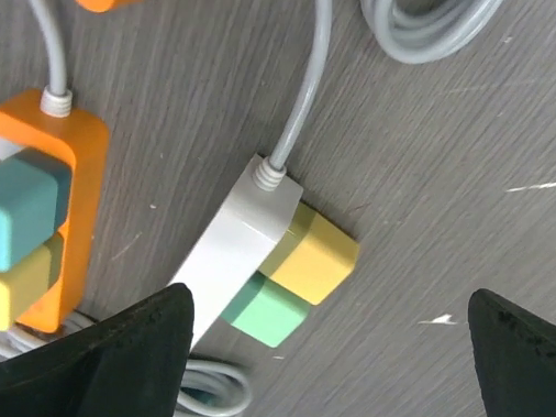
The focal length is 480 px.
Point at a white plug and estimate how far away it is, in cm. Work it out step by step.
Pixel: (245, 231)
Opposite edges: (202, 235), (256, 271)
Size in pixels = √((256 - 202)² + (271 - 235)²) = 65 px
Real size ≈ 3.1 cm
Distance from the camera = focal length × real size / size in pixels = 480 × 3.1 / 65 = 22.9 cm
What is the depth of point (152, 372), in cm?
11.3
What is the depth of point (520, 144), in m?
0.224
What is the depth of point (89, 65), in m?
0.236
